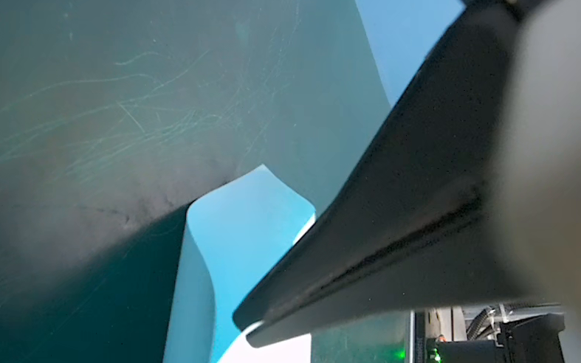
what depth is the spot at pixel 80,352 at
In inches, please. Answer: 5.0 inches
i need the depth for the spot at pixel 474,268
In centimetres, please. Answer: 9.1 centimetres
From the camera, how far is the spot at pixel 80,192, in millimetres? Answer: 133 millimetres
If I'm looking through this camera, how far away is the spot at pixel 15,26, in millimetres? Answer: 120 millimetres
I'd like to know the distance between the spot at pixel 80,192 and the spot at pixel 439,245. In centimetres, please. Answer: 9.5 centimetres
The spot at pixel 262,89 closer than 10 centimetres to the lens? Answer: No
